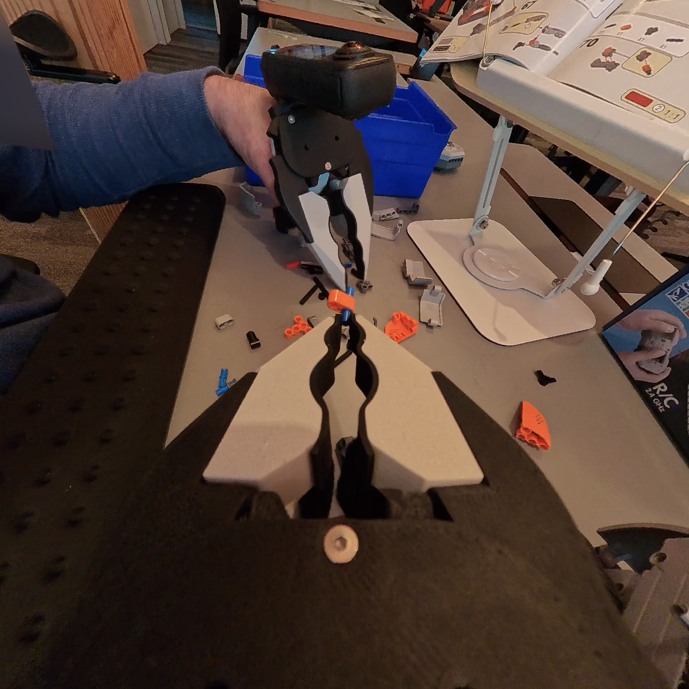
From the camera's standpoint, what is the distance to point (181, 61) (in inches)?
126.27

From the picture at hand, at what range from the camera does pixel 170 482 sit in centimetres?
6.2

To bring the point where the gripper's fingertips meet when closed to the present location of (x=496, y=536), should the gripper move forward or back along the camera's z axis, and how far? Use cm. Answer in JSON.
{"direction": "back", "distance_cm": 9.8}

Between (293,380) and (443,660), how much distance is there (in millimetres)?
67

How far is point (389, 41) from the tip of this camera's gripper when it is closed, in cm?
205.1

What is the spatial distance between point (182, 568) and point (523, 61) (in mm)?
376

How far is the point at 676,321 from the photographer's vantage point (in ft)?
0.863

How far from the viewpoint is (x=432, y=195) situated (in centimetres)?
48.3

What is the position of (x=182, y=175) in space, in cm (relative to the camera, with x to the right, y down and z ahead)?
(-18.3, -19.1, 32.6)

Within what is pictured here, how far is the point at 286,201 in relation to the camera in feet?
0.810

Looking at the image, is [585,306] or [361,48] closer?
[361,48]

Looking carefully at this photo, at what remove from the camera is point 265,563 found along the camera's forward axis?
0.047 metres

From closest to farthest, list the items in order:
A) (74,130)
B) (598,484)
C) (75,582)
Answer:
1. (75,582)
2. (598,484)
3. (74,130)

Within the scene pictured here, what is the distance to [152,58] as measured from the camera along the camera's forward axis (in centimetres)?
314.4

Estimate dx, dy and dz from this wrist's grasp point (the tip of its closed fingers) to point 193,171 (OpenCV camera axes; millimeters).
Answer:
(-168, -178, 169)

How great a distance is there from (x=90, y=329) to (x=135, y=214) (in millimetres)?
163

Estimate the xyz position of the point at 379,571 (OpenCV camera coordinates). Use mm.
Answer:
(6, 36, 46)

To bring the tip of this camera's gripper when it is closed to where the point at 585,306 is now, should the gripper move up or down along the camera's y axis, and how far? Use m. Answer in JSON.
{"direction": "up", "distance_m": 0.031}

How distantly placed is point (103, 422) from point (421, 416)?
8.06 inches

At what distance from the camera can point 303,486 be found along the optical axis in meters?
0.072

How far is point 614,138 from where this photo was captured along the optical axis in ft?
0.671

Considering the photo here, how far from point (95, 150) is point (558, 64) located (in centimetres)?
42.8

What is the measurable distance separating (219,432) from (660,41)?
0.365 m

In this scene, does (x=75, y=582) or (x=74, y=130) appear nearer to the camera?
(x=75, y=582)

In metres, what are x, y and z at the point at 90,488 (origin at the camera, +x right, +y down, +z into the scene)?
(-0.142, 0.080, 0.162)

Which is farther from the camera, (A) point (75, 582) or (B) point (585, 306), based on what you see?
(B) point (585, 306)

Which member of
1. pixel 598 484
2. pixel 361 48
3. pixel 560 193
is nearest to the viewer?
pixel 361 48
